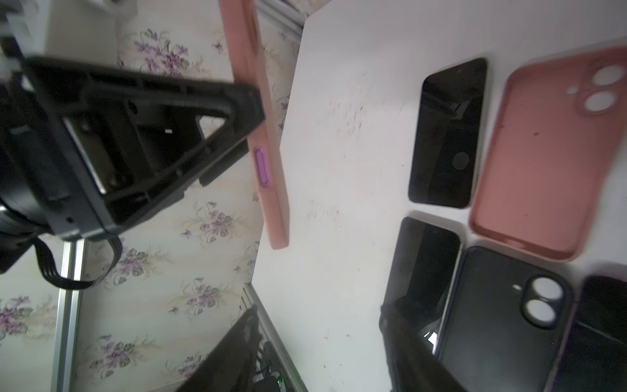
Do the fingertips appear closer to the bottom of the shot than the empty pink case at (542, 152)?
yes

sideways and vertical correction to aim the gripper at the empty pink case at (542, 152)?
19.2 centimeters to the right; 3.4 centimeters up

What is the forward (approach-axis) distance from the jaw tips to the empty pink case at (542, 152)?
12.2 centimeters

